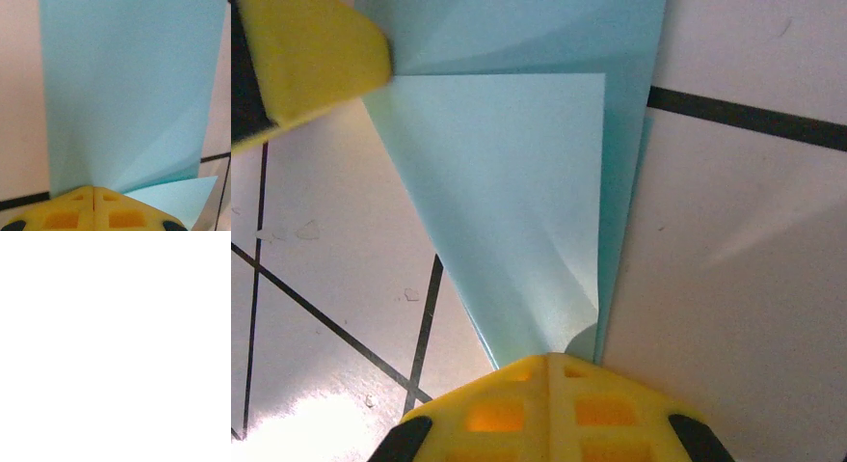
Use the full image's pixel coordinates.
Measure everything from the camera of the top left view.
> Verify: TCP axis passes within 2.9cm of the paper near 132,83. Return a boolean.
False
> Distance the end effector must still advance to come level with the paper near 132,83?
2.5cm
